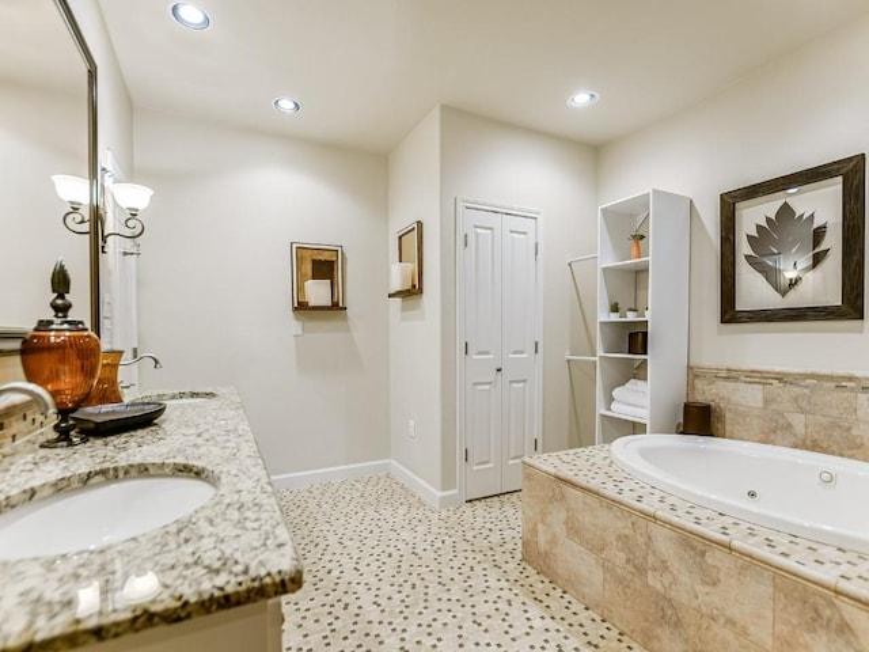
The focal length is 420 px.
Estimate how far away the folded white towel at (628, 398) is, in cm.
276.8
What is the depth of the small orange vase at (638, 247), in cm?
278.9
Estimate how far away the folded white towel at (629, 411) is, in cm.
276.1
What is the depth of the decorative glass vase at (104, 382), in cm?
163.8
